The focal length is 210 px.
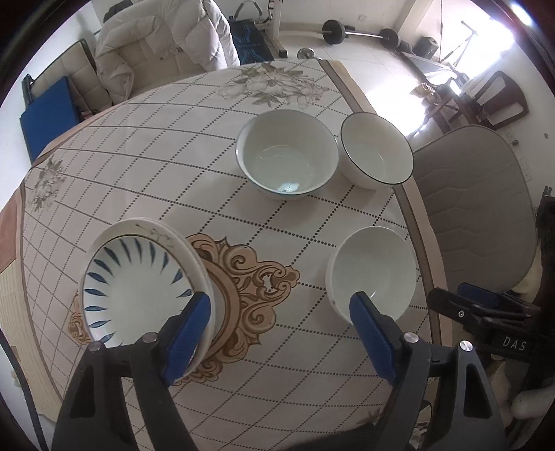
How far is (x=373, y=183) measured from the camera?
0.242m

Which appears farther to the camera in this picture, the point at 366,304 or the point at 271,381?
the point at 271,381

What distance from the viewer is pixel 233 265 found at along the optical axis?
0.837 feet

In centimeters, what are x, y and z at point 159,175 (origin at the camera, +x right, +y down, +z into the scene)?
(-17.4, -8.8, 26.6)

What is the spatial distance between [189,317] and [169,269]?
15.3 centimetres

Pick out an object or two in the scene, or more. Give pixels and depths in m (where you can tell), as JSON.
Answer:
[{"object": "blue-rimmed bowl", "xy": [285, 154], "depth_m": 0.286}, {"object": "blue mat", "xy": [45, 121]}, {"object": "white jacket", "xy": [156, 37]}, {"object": "dark-rimmed bowl", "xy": [376, 150], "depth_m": 0.301}, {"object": "patterned table", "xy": [173, 166], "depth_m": 0.270}, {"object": "plain white bowl", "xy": [373, 273], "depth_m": 0.264}]

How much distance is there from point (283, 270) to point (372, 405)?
0.882 feet

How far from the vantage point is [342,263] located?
0.245m

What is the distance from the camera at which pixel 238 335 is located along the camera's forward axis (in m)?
0.240

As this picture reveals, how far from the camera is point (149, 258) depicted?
0.221 metres

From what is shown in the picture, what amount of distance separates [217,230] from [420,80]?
258.8cm

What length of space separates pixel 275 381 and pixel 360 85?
182.0 cm

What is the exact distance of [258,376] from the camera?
232 mm

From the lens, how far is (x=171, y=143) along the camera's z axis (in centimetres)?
27.6

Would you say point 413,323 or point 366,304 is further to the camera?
point 413,323

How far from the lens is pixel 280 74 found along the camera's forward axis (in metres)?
0.319

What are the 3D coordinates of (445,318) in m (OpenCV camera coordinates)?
(0.293, 0.144, 0.267)

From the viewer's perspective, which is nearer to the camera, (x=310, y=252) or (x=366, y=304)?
(x=366, y=304)
